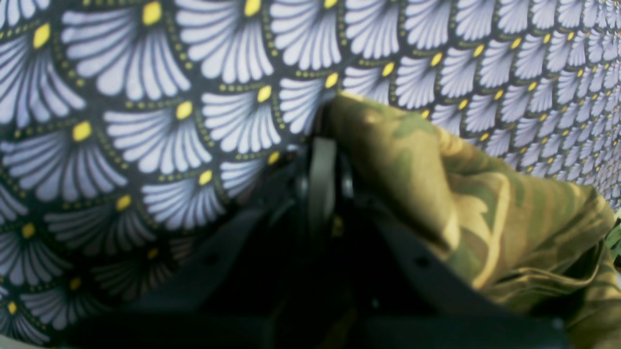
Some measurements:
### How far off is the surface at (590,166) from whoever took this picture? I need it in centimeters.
~29.2 cm

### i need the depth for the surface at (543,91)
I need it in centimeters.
~18.0 cm

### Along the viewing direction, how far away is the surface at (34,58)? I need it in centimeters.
~6.7 cm

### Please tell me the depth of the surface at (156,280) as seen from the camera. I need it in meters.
~0.114 m

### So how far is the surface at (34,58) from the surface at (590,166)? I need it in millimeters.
~444 mm

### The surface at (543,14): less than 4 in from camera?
nope

